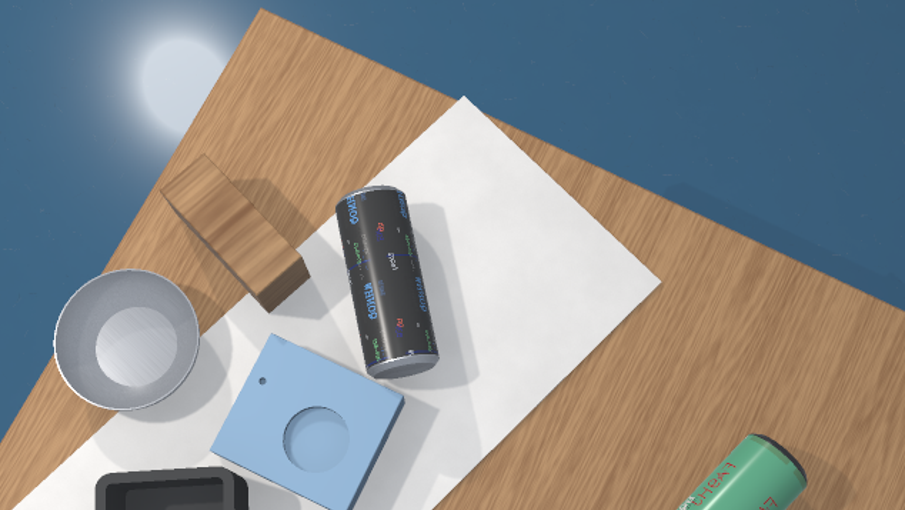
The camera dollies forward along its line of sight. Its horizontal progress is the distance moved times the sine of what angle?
17°
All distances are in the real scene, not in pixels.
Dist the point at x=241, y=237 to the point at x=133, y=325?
11.5 centimeters
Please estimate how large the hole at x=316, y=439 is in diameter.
4.7 centimeters
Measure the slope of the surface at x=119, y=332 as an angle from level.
0°
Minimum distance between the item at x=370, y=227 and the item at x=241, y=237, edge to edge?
2.8 centimeters
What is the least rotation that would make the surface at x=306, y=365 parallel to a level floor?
0°
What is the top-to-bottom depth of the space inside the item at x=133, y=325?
2.7 centimeters
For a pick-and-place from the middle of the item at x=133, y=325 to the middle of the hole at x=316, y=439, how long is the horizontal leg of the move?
15.7 centimeters
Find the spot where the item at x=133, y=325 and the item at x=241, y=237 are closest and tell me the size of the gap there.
3.6 centimeters
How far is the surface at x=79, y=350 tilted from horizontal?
38°
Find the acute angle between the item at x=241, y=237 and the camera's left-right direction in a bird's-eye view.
47°
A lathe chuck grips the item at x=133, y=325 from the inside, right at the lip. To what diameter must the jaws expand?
10.2 centimeters
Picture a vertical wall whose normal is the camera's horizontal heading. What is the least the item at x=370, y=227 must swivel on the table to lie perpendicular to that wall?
12°
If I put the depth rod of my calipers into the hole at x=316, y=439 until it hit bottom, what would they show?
0.7 centimeters
